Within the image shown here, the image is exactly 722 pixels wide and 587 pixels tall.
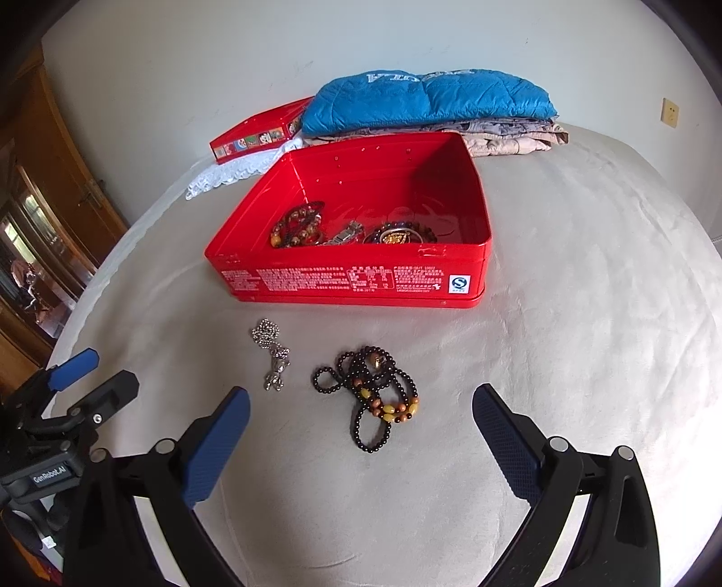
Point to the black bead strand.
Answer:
[370,398]

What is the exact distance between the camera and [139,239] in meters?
0.504

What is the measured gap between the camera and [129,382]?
116mm

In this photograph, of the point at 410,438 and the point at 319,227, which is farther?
the point at 319,227

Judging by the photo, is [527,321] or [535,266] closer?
[527,321]

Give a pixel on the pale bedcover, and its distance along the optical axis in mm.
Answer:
[563,280], 210 mm

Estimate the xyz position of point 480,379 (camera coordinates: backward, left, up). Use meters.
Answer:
(-0.181, -0.085, -0.051)

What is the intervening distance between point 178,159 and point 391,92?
93.2 cm

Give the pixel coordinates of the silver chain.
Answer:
[280, 365]

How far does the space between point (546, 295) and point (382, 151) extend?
0.912 feet

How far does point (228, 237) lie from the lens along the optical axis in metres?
0.263

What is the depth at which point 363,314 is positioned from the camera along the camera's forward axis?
9.30 inches

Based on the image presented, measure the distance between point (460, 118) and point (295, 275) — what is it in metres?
0.391

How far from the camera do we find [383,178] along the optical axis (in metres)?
0.372

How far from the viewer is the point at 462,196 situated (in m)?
0.300

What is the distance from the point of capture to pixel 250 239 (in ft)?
0.998

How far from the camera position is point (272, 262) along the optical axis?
21.6 centimetres

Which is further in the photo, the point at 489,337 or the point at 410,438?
the point at 489,337

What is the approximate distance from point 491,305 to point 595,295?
0.116 meters

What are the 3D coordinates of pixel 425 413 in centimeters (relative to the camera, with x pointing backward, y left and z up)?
(-17.7, -4.4, -7.2)

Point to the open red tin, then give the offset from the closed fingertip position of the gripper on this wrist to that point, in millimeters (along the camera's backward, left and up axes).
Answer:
[352, 280], offset (-88, 8, 58)
